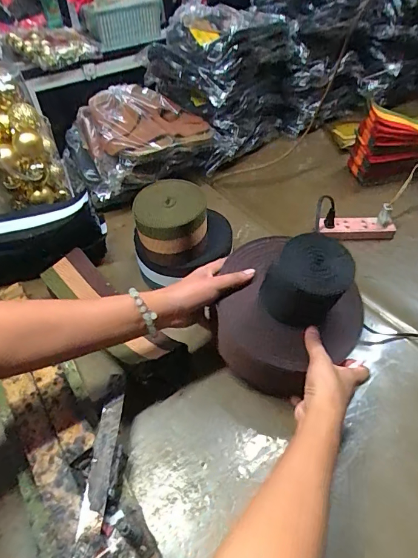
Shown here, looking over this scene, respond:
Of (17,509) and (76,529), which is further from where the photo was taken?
(17,509)

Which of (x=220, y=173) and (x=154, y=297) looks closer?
(x=154, y=297)

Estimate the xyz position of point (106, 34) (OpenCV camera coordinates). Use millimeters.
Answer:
(-454, -1086, 1737)

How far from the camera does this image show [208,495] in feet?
1.492

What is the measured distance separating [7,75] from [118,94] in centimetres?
24.3

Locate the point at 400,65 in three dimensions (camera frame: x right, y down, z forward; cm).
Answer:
(49.8, -55.3, 101.5)

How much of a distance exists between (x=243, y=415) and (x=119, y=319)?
0.729 feet

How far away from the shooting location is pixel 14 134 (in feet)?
2.168

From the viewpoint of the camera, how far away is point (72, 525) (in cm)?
40.3

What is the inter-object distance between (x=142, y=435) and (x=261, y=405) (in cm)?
16.2

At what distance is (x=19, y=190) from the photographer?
0.713 m

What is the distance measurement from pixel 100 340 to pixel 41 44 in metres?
1.506

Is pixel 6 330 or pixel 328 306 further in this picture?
pixel 328 306

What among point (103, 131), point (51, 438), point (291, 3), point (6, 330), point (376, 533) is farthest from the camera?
point (291, 3)

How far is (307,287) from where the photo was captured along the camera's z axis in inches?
17.71

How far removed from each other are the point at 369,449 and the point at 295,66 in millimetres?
893

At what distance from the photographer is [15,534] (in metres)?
0.440

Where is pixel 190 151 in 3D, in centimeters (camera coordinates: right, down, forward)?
(-3.8, -26.4, 81.0)

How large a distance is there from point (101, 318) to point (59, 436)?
0.162 metres

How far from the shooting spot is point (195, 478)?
18.50 inches

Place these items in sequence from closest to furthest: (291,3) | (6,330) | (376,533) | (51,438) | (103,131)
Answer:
(6,330)
(376,533)
(51,438)
(103,131)
(291,3)

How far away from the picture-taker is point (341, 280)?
16.99 inches

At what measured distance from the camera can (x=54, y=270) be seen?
0.647 metres
